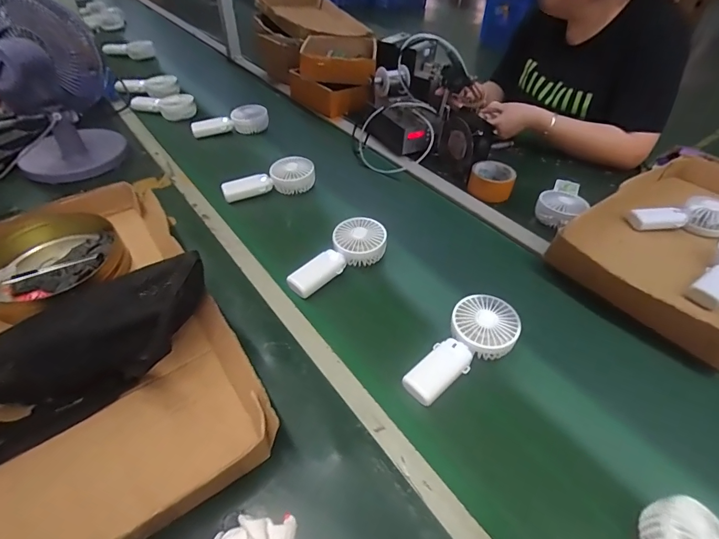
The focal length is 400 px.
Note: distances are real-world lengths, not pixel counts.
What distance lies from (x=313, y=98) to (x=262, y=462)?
891 mm

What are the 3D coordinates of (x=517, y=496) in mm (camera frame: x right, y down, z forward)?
(183, 263, 464)

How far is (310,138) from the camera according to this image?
1012mm

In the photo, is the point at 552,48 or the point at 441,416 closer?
the point at 441,416

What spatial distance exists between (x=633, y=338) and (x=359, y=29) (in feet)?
4.63

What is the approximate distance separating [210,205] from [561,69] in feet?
2.88

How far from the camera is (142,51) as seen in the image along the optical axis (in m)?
1.41

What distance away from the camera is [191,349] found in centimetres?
50.5

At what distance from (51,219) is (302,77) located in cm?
68.8

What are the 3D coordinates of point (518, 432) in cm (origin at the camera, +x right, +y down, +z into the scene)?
(19.5, 20.0, 49.2)

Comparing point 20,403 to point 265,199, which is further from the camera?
point 265,199

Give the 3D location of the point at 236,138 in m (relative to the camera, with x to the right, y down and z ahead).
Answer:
(-0.304, -0.325, 0.996)

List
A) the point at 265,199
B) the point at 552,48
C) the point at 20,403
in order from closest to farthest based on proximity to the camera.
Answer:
1. the point at 20,403
2. the point at 265,199
3. the point at 552,48

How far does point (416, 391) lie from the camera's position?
483 millimetres

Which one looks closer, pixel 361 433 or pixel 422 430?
pixel 361 433

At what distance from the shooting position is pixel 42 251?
0.62 meters

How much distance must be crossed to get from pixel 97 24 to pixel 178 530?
6.810 ft

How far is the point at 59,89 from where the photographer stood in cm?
80.8

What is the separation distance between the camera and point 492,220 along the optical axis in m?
0.76

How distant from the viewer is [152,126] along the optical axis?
1007mm

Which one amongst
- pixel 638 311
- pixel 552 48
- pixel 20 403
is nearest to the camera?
pixel 20 403

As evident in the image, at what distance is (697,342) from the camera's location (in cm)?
52.4

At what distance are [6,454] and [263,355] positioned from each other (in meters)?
0.28
